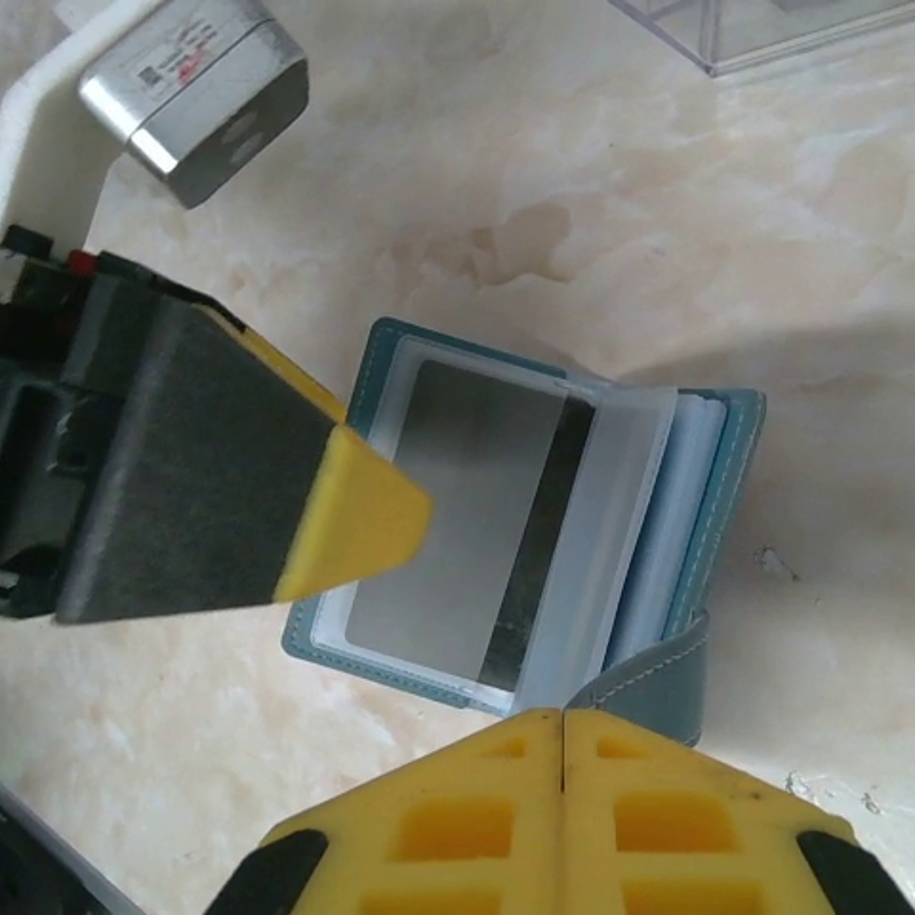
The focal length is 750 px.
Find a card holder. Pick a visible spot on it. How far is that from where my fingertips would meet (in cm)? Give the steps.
Where the fingertips would meet: at (565, 749), depth ≈ 9.3 cm
Card holder: at (490, 475), depth ≈ 21.2 cm
Ahead = object depth − fingertip depth = 21.2 − 9.3 = 11.9 cm
Right of the fingertips ≈ -2.0 cm
Down from the fingertips ≈ -3.3 cm
Total distance = √(ahead² + right² + down²) = √(11.9² + (-2.0)² + (-3.3)²) = 12.5 cm
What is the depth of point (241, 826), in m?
0.278
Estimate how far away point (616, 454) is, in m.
0.191
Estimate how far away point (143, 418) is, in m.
0.125
